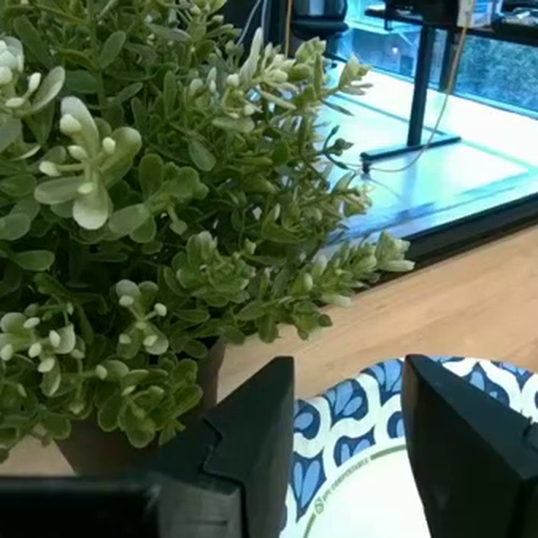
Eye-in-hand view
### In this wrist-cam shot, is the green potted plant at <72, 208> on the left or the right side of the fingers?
Left, judging by the image.

